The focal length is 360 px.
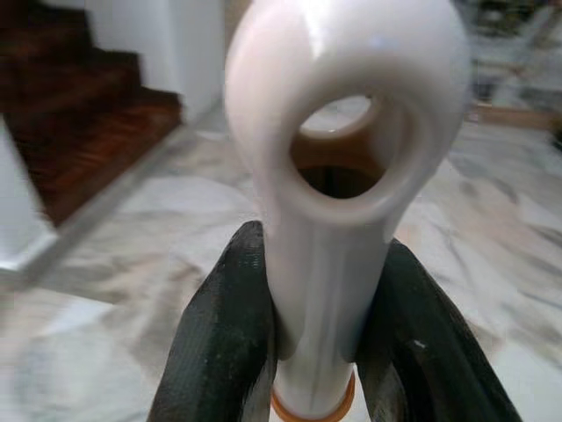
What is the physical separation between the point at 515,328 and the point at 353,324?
43.99 inches

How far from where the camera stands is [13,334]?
894 mm

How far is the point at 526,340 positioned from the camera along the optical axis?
0.93 metres

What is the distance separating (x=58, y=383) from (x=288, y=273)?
3.290ft

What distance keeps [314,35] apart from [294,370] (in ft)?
0.22

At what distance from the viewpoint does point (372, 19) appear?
61mm

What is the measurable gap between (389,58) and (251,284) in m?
0.05

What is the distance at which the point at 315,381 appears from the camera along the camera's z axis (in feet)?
0.27

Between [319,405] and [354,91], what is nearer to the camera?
[354,91]

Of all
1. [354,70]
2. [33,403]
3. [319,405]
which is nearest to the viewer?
[354,70]

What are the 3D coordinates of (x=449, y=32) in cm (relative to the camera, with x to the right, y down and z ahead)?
(3.0, -3.3, 6.7)

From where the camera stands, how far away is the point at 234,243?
8.1cm

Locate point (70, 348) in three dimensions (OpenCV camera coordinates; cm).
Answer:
(-52.8, 34.3, 87.3)

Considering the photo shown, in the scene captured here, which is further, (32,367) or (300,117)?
(32,367)

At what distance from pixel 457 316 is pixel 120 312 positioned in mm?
1030

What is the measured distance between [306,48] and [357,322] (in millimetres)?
52

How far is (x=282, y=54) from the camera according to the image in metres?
0.07

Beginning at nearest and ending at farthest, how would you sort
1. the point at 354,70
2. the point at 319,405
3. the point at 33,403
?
the point at 354,70
the point at 319,405
the point at 33,403

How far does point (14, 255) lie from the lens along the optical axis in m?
0.96

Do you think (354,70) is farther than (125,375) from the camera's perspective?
No

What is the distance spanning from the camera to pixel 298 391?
85 mm

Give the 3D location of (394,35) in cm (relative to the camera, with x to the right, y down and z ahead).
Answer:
(1.9, -3.0, 6.2)

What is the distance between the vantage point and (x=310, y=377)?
0.264 feet
